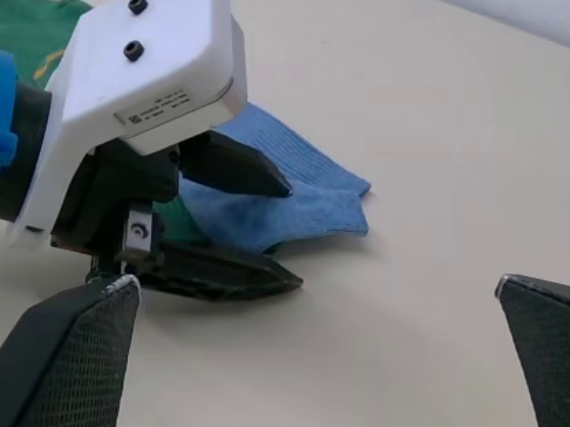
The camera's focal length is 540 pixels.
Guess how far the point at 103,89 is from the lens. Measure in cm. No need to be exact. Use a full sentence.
The point at 103,89 sits 16 cm from the camera.
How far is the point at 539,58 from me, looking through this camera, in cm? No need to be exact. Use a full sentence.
From the viewpoint of this photo, the point at 539,58 is 55 cm away.
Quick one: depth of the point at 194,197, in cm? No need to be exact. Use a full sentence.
The depth of the point at 194,197 is 28 cm.
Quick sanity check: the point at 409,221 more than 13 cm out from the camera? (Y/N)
Y.
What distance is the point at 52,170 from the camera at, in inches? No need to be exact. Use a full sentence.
The depth of the point at 52,170 is 7 in.
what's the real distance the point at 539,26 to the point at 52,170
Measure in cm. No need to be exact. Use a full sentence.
From the point at 539,26 to the point at 52,170 it is 61 cm.
